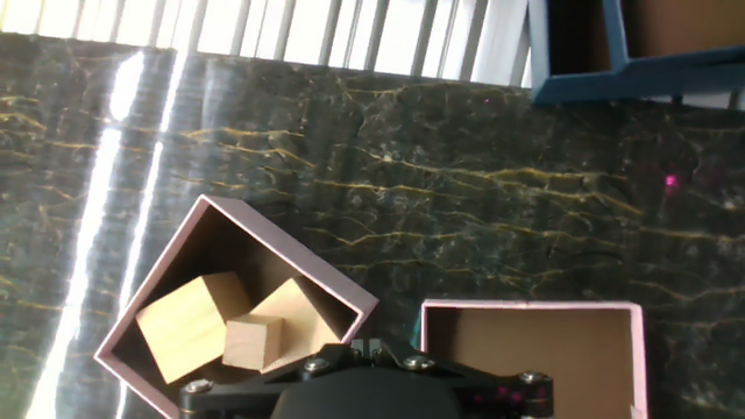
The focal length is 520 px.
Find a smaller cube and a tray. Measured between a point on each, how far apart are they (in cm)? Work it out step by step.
Smaller cube: pixel (253, 342), depth ≈ 35.1 cm
Tray: pixel (530, 361), depth ≈ 40.7 cm
Difference across the image ≈ 20.3 cm
Depth difference = 40.7 − 35.1 = 5.6 cm
Total distance = √(difference across the image² + depth difference²) = √(20.3² + 5.6²) = 21.1 cm
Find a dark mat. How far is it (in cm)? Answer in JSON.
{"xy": [466, 210], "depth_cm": 42.4}
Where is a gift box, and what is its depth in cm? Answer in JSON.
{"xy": [636, 313], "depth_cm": 38.0}
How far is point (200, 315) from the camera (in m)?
0.39
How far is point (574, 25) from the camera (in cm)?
41.6
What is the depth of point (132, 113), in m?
0.47
